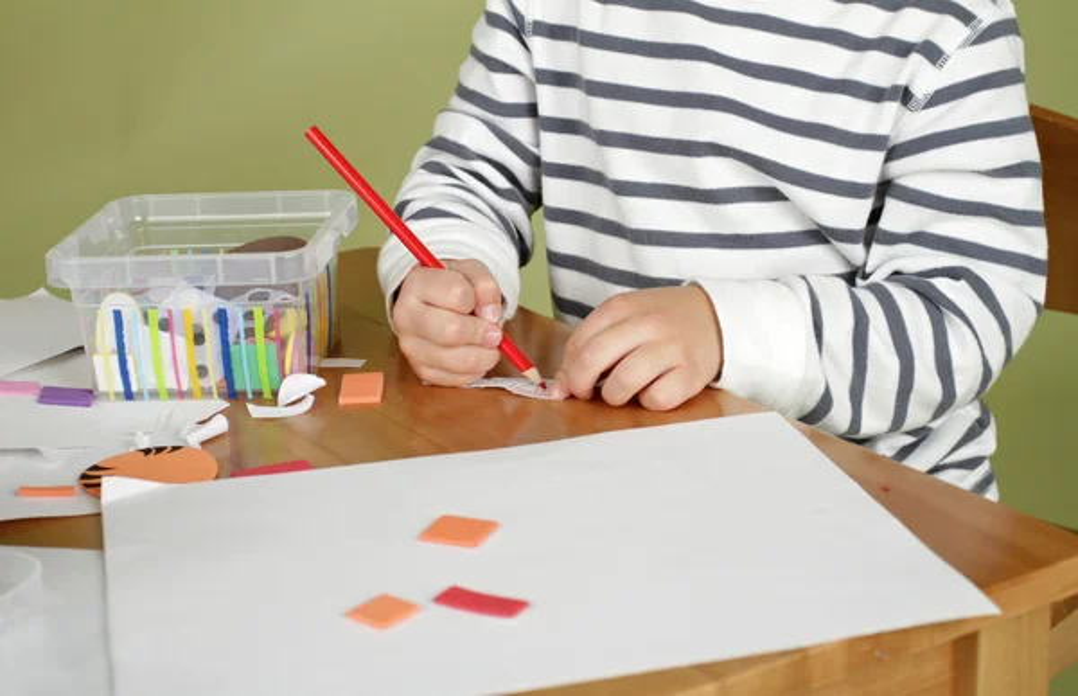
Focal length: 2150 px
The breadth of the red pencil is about 0.3 inches.
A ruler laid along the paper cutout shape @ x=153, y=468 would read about 2.6 inches.
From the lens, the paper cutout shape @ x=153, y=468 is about 40.8 inches away.
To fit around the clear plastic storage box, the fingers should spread 5.4 inches.
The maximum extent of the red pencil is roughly 7.5 inches.
